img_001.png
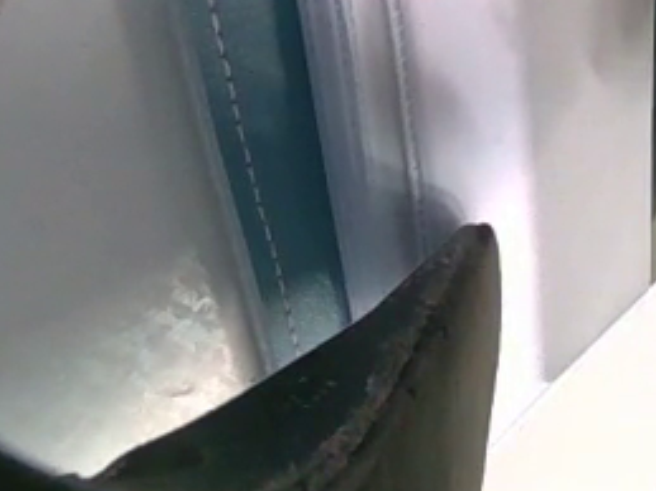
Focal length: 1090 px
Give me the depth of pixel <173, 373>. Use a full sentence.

The distance between the camera and pixel <173, 373> comes out to 0.146 m.

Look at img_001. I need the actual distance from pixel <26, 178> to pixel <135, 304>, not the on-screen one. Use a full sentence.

Measured in 3D, the distance from pixel <26, 178> to pixel <135, 304> is 0.023 m.

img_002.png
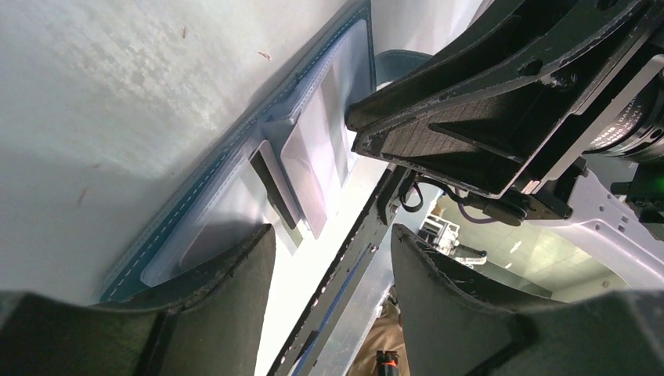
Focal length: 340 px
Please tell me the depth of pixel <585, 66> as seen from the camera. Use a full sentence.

The estimated depth of pixel <585, 66> from the camera is 0.140 m.

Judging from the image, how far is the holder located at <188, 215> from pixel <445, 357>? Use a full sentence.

The straight-line distance between the holder located at <188, 215> and pixel <445, 357> is 0.084 m.

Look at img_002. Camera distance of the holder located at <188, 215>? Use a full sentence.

Measured from the camera, the holder located at <188, 215> is 0.108 m away.

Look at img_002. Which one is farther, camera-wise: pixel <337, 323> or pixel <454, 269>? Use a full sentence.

Of pixel <337, 323> and pixel <454, 269>, the camera is farther from pixel <337, 323>.

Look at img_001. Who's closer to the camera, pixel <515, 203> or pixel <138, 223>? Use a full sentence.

Weighing pixel <515, 203> against pixel <138, 223> for camera distance, the nearer is pixel <138, 223>.

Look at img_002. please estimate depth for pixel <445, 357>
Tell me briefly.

Judging by eye, pixel <445, 357> is 0.074 m from the camera.

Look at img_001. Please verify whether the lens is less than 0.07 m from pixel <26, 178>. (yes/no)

No

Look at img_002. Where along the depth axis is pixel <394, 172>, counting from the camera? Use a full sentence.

The distance between the camera and pixel <394, 172> comes out to 0.346 m.

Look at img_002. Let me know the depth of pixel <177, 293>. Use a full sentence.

From where the picture was taken, pixel <177, 293> is about 0.073 m away.

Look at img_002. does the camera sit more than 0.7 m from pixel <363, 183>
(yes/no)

No

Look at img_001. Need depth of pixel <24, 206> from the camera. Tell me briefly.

The depth of pixel <24, 206> is 0.121 m.

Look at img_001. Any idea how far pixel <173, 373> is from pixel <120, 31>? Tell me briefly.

The Euclidean distance from pixel <173, 373> to pixel <120, 31> measures 0.047 m.

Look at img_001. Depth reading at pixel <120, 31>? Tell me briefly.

Looking through the camera, pixel <120, 31> is about 0.118 m away.

